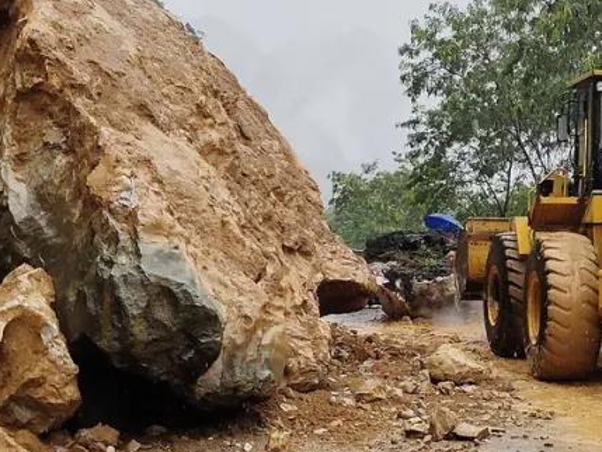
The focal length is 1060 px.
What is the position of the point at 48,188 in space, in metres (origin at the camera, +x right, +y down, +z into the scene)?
(-1.54, -0.24, 6.64)

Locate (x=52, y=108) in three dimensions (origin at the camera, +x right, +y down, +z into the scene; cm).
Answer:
(-157, -75, 681)

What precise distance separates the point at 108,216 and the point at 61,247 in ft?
1.50

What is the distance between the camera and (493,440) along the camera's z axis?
21.5ft

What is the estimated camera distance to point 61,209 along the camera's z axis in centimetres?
652

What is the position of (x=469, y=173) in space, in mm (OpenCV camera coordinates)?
(3874, -1208, 24031)

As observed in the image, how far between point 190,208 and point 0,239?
3.82 feet

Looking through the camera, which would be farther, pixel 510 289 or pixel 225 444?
pixel 510 289

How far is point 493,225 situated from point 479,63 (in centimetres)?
958

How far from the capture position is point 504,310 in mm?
10768

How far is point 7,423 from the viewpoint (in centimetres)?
572

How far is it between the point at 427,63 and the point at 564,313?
50.2ft

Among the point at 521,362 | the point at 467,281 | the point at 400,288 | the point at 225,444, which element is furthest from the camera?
the point at 400,288

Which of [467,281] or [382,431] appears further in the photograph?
[467,281]

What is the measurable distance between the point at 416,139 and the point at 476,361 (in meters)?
14.6

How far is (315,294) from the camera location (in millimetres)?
8870

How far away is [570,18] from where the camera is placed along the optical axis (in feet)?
61.3

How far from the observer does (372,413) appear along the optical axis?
715 centimetres

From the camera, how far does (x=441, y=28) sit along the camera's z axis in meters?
23.2

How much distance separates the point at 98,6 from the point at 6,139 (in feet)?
5.52

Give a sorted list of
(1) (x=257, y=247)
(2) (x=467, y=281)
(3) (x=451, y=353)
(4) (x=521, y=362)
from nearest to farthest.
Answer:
(1) (x=257, y=247), (3) (x=451, y=353), (4) (x=521, y=362), (2) (x=467, y=281)

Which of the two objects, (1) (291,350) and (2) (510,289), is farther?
(2) (510,289)

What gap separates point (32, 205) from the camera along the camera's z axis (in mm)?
6633
